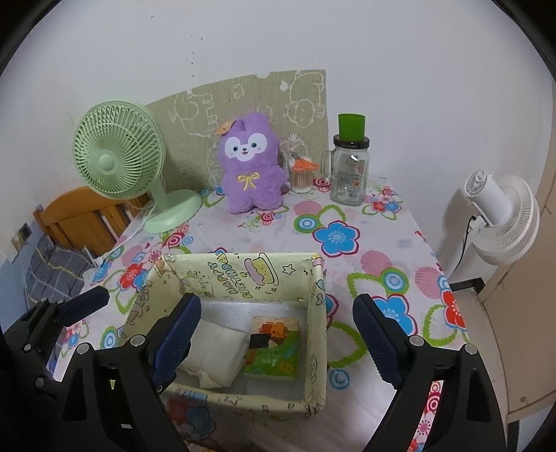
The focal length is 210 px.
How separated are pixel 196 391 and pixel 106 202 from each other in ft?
2.44

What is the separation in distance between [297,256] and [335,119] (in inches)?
15.38

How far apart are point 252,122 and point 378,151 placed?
12.79 inches

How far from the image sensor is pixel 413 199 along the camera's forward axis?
1.830 feet

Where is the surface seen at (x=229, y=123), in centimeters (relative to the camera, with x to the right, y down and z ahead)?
(-10.7, -25.9, 42.9)

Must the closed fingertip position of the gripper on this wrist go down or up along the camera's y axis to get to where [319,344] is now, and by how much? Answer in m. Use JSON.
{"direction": "down", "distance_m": 0.044}

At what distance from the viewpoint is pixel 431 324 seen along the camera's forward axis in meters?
0.22

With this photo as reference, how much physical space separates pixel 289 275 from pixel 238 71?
44.9cm

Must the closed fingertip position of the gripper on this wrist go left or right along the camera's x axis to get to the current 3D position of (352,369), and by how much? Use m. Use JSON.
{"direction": "right", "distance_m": 0.087}

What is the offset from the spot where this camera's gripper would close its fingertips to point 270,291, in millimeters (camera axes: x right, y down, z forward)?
(-9, 27, 121)

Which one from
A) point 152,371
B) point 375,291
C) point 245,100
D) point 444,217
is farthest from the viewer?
point 444,217

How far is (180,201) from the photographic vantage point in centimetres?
49.7

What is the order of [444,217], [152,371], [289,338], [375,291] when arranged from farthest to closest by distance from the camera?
1. [444,217]
2. [375,291]
3. [289,338]
4. [152,371]

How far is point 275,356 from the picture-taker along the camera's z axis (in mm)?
197

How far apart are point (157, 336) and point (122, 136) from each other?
35.9 cm

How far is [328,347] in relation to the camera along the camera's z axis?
0.750ft

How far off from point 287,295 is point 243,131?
0.36 m

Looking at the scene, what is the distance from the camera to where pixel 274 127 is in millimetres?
462

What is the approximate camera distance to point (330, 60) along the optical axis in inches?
13.36

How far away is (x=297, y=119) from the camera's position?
44.6cm

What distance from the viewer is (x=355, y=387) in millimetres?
185

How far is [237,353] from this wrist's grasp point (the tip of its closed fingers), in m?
0.12

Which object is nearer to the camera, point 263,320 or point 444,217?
point 263,320

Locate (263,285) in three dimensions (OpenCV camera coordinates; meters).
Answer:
(-0.014, 0.055, 0.245)

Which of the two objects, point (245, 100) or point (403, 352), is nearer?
point (403, 352)

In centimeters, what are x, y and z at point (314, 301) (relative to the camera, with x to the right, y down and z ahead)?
(3.3, 5.6, 17.9)

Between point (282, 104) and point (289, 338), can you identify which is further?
point (282, 104)
